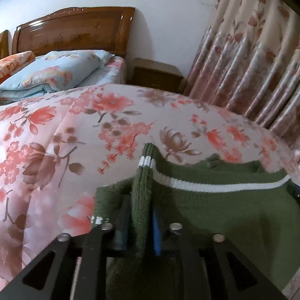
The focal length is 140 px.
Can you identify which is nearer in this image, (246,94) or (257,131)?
(257,131)

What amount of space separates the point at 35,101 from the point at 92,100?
0.132 m

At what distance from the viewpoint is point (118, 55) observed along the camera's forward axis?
1214mm

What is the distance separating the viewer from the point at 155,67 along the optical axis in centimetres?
123.9

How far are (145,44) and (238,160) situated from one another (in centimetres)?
154.9

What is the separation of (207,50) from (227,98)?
616 millimetres

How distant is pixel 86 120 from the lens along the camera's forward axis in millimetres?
204

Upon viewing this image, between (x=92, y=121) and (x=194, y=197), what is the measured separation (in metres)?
0.180

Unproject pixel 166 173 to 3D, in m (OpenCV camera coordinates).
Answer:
(0.018, 0.025, 0.147)

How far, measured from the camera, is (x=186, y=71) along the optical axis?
4.841 feet

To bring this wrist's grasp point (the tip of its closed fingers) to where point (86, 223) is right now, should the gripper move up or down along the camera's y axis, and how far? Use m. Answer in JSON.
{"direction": "down", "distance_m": 0.026}

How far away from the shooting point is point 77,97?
0.237 meters

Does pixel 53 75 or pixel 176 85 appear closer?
pixel 53 75

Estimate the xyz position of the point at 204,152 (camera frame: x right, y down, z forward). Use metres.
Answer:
(0.089, 0.003, 0.221)

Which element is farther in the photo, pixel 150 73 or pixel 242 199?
pixel 150 73

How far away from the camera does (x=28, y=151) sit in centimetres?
13.7

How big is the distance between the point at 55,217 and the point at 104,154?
98mm

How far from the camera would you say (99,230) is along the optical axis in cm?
6.9

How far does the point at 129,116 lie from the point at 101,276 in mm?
223

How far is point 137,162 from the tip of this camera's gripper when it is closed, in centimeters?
5.8

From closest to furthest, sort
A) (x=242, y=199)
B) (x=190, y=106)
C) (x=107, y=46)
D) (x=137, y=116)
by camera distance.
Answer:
(x=242, y=199), (x=137, y=116), (x=190, y=106), (x=107, y=46)

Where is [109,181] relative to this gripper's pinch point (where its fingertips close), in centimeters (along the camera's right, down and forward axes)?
(-3.7, -0.9, 2.5)

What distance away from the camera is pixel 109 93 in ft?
0.891

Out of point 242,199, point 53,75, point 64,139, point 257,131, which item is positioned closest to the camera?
point 242,199

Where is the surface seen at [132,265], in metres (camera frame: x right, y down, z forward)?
(-0.012, 0.086, 0.081)

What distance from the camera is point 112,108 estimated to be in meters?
0.240

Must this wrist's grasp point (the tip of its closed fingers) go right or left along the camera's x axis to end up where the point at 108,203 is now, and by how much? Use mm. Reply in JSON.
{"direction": "left", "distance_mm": 26}
